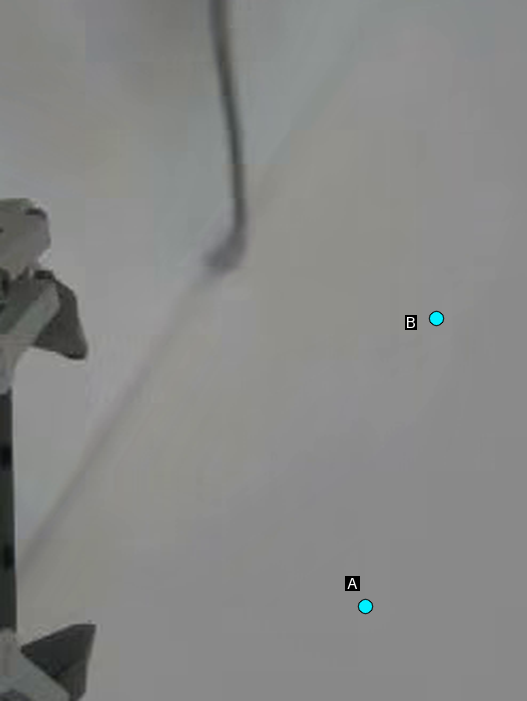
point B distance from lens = 0.537 m
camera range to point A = 0.415 m
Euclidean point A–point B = 0.224 m
